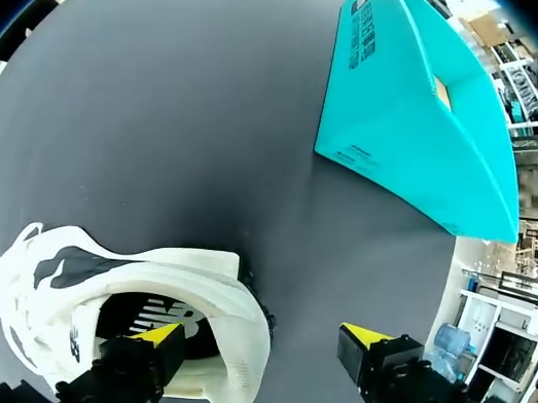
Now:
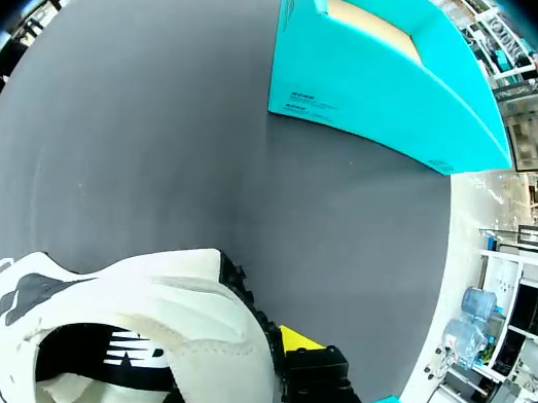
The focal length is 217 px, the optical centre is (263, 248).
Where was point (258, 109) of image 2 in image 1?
[303, 146]
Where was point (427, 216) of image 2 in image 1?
[430, 273]
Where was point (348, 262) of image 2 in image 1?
[356, 314]
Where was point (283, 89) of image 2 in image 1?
[342, 139]
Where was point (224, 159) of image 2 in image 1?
[260, 197]
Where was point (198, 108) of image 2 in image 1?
[239, 129]
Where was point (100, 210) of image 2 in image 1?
[106, 224]
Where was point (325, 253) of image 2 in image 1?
[339, 305]
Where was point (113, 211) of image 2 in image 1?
[123, 229]
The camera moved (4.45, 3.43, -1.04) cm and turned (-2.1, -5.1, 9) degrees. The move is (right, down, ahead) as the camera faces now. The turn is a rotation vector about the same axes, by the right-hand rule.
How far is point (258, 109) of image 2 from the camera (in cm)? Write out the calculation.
In image 1: (303, 146)
Lens distortion: too large to triangulate
Depth ≈ 19.5 cm
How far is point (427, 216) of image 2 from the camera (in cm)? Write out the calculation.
In image 1: (430, 273)
Lens distortion: too large to triangulate
Depth ≈ 24.9 cm
